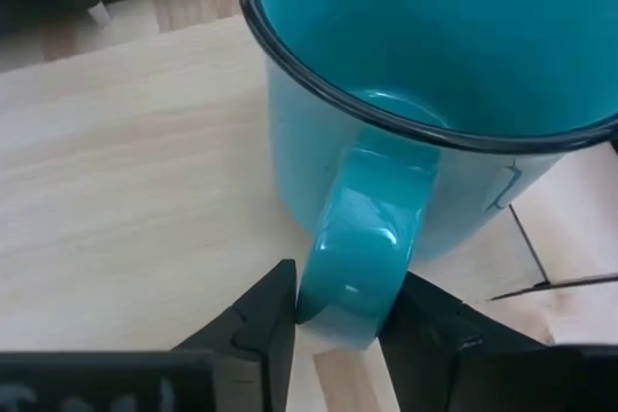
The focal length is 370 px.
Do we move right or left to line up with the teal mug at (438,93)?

right

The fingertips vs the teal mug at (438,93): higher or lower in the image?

lower

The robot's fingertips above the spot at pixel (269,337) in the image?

yes

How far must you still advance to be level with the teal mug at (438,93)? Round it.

8 centimeters

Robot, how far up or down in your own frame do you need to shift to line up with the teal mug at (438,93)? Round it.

up: 5 centimeters

